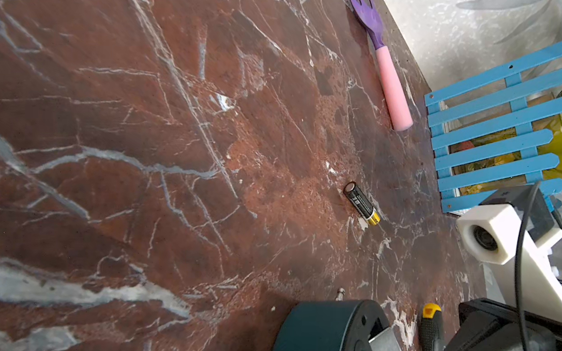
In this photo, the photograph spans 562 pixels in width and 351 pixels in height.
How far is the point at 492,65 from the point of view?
0.587m

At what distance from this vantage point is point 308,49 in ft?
0.942

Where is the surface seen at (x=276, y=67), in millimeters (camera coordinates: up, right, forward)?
(78, -2, 246)

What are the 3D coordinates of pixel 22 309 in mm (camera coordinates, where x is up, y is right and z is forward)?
(-43, -87, 111)

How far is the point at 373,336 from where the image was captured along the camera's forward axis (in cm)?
16.7

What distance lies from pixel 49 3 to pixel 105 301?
0.117m

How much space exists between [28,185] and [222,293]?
93mm

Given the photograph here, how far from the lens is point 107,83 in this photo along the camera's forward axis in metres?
0.151

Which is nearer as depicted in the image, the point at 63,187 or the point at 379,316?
the point at 63,187

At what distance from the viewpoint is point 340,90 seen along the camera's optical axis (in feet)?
1.042

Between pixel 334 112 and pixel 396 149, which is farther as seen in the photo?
pixel 396 149

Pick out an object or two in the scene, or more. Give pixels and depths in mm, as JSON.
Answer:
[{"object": "battery", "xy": [361, 205], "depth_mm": 278}]

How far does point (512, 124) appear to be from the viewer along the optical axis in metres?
0.452

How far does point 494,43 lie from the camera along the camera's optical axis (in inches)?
21.71

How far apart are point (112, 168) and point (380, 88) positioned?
0.350m

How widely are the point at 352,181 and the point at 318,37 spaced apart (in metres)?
0.137

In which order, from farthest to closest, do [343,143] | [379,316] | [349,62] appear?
[349,62], [343,143], [379,316]

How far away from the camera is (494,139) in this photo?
0.489 meters
